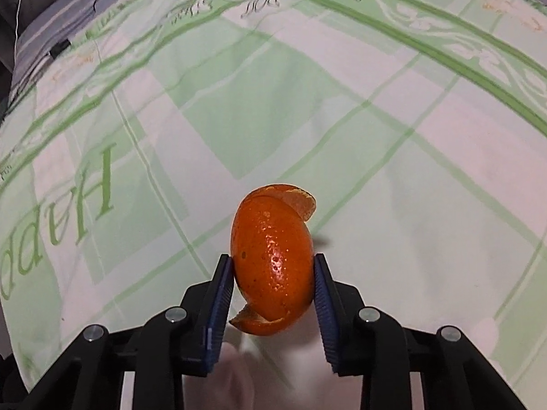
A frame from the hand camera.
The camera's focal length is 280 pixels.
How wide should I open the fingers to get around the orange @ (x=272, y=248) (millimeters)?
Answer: Around 32 mm, I'd say.
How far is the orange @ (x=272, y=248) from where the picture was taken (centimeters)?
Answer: I'd estimate 10.5 cm.
